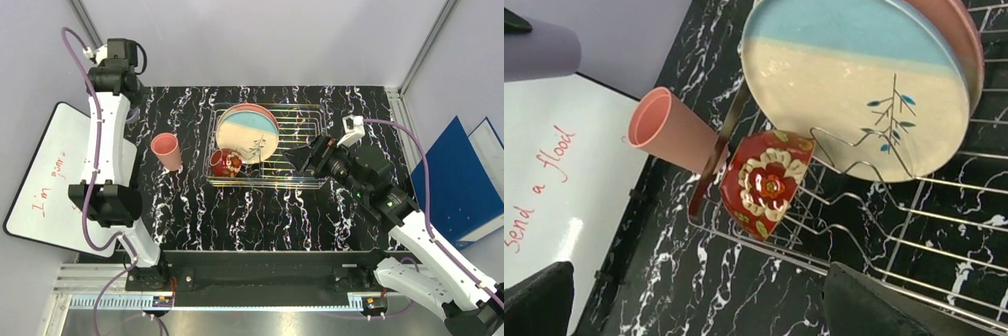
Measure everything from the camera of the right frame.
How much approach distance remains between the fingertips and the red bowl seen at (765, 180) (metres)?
0.198 m
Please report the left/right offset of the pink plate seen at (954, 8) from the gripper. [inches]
right by 6.7 in
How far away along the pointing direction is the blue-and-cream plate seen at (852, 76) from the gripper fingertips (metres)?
0.238 m
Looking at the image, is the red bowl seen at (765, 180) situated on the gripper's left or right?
right
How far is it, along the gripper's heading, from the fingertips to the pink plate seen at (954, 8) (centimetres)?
20.8 cm
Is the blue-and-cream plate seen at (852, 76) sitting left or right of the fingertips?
right
